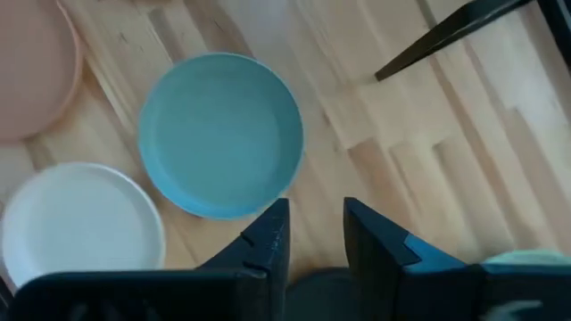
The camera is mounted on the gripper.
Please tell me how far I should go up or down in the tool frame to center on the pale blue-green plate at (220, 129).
You'd move 0.030 metres down.
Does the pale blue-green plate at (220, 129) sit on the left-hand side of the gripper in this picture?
yep
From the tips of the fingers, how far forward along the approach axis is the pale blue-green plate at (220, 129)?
0.237 metres along the approach axis.
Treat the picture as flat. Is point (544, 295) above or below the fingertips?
In the picture, point (544, 295) is below the fingertips.
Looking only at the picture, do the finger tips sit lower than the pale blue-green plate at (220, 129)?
Yep.
